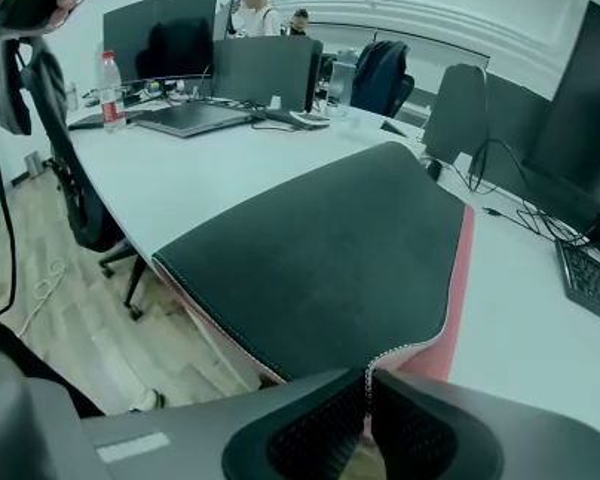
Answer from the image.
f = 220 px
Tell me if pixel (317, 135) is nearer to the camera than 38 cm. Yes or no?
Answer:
No
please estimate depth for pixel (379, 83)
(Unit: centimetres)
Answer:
About 115.1 cm
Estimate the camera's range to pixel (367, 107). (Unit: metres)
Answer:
About 1.258 m
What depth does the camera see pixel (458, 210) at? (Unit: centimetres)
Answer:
About 28.2 cm
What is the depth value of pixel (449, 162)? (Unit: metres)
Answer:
About 0.454 m
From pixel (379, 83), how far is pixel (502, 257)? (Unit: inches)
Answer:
About 53.2 in
